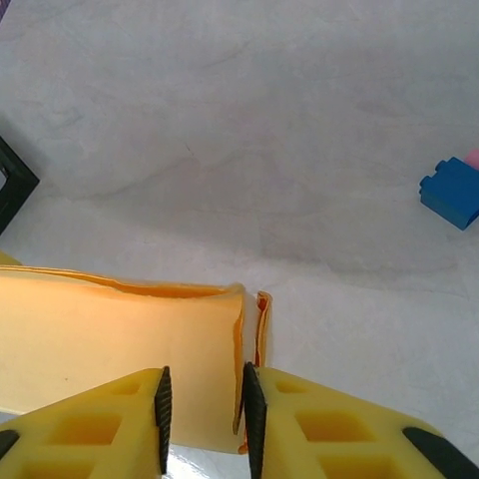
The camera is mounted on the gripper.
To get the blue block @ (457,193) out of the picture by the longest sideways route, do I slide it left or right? Left.
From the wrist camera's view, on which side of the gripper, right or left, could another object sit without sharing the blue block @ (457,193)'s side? Left.
